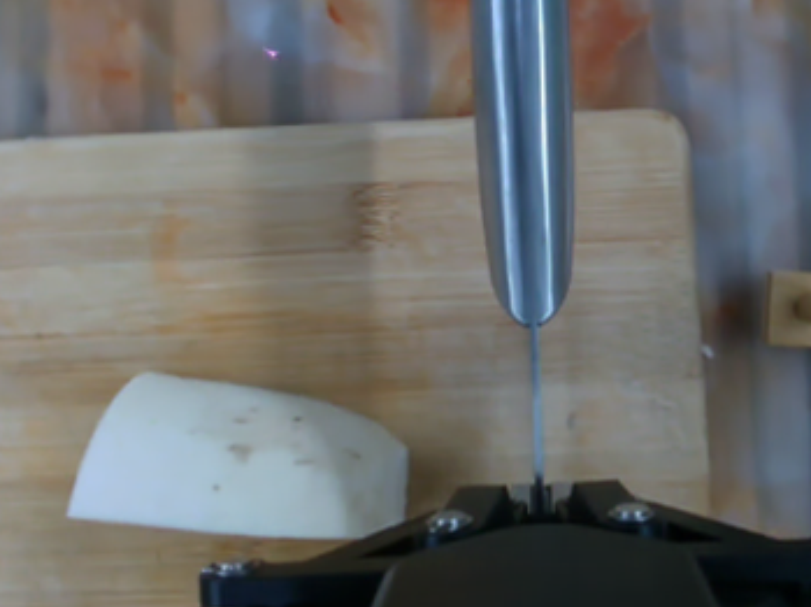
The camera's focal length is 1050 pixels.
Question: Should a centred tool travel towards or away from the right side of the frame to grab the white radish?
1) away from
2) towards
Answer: 1) away from

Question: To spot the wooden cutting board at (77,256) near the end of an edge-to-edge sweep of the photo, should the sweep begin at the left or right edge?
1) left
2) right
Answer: 2) right

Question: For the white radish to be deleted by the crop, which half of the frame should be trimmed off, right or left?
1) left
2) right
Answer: 1) left

